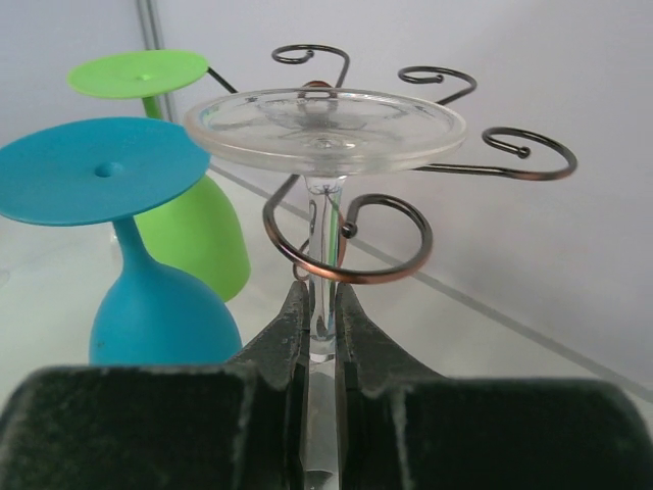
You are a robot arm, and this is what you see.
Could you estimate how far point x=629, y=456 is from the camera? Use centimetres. 3.0cm
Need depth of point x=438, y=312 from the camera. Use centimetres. 56.0cm
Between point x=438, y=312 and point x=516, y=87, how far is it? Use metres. 0.301m
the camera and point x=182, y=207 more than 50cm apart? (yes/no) no
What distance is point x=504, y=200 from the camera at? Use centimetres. 50.5cm
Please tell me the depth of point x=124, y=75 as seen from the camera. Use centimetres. 22.1cm
